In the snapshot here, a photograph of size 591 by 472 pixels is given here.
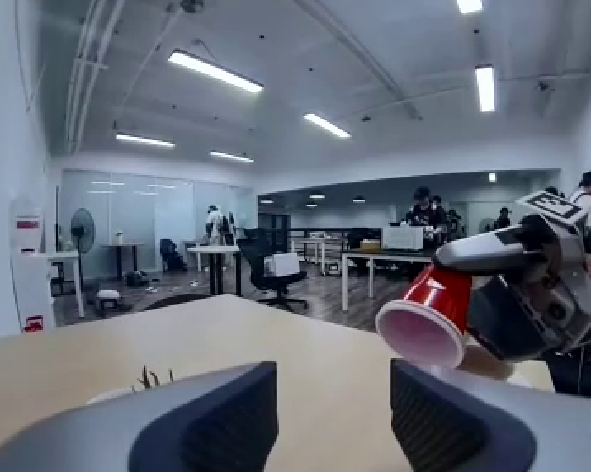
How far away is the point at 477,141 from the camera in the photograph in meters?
3.744

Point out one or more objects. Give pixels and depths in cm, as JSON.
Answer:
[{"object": "cup", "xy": [431, 316], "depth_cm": 14.8}]

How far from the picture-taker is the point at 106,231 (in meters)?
4.567

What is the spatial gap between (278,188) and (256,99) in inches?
92.79

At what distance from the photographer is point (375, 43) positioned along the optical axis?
2.676 meters

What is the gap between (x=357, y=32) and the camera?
8.269 ft

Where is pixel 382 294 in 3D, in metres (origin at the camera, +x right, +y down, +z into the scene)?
(1.286, 0.884, 3.504)

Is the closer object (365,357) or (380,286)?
(365,357)

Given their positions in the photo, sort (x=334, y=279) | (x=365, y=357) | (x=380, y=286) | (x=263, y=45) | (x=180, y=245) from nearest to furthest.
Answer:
(x=365, y=357)
(x=263, y=45)
(x=380, y=286)
(x=334, y=279)
(x=180, y=245)

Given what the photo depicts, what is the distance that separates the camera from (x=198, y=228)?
19.301 feet

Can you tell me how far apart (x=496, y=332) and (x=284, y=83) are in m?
4.795

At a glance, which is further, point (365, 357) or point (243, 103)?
point (243, 103)

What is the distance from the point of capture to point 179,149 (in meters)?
5.637

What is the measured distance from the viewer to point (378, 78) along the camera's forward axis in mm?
3326

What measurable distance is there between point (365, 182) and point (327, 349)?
204.41 inches

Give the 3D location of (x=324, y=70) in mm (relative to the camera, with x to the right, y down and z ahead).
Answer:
(401, -2689, 3589)

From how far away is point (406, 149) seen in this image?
4.593m

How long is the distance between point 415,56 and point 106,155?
5.989 meters
